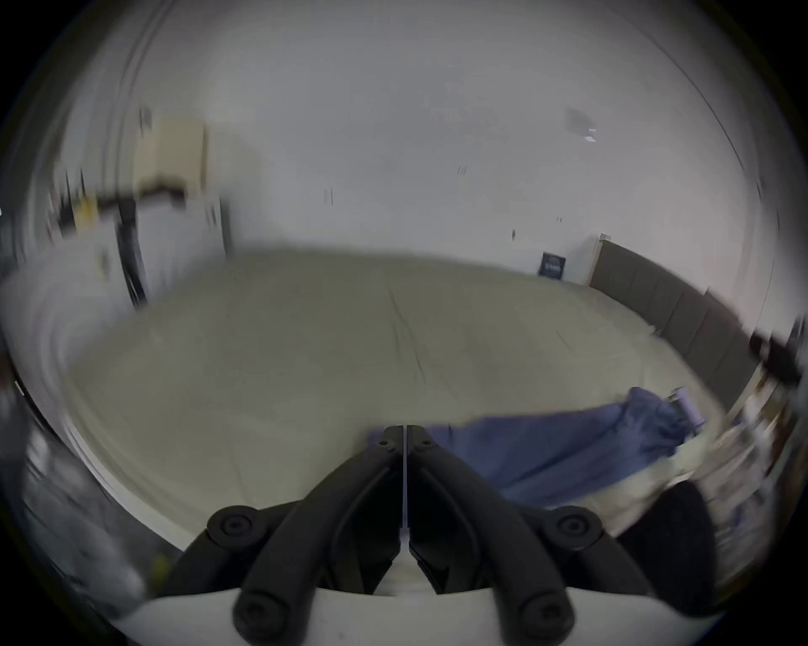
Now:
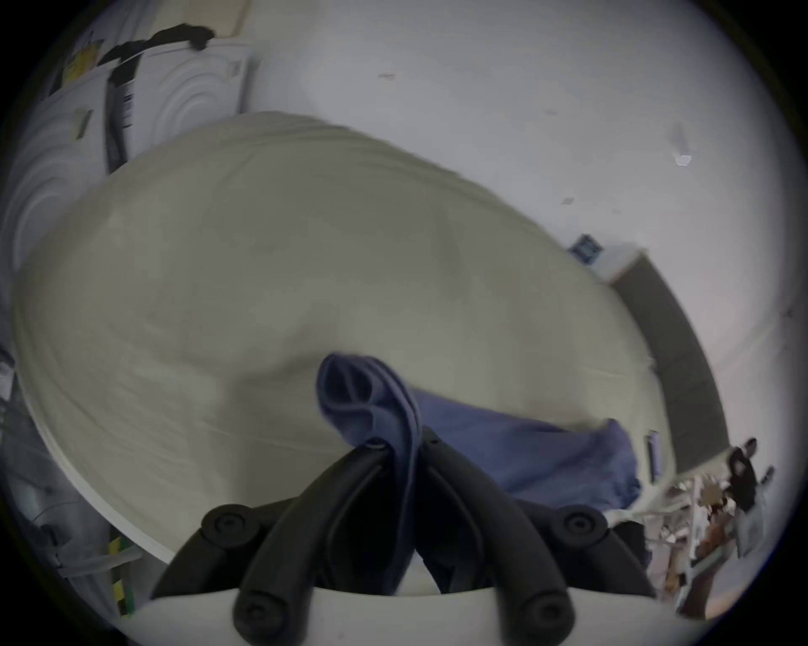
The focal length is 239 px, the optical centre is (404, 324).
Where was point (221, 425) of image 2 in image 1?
[270, 410]
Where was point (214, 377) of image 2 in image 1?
[264, 375]
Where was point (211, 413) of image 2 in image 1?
[262, 401]
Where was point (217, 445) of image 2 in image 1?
[266, 425]
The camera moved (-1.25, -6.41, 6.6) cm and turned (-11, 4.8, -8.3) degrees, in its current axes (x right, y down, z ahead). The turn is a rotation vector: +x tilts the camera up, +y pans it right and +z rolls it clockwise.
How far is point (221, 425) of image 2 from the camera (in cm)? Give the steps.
In image 1: (270, 410)
Lens distortion: too large to triangulate
Estimated depth ~ 16.4 cm
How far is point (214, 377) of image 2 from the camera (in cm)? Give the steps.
In image 1: (264, 375)
Lens distortion: too large to triangulate
Estimated depth ~ 18.2 cm
